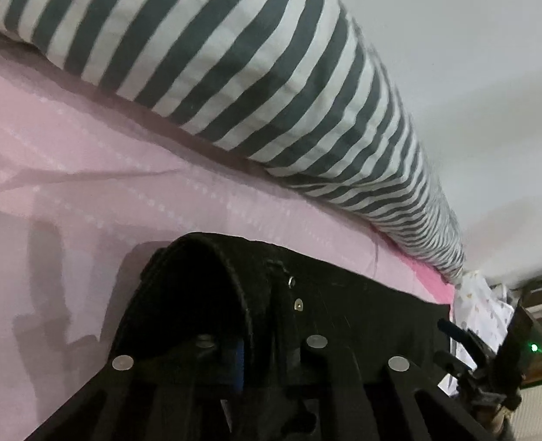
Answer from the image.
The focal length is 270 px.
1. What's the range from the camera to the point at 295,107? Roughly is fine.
Roughly 120 mm.
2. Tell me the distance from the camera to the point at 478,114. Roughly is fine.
Roughly 286 mm.
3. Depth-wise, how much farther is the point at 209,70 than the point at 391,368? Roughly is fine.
Roughly 30 mm.
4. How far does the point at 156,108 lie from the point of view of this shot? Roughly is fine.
Roughly 110 mm.
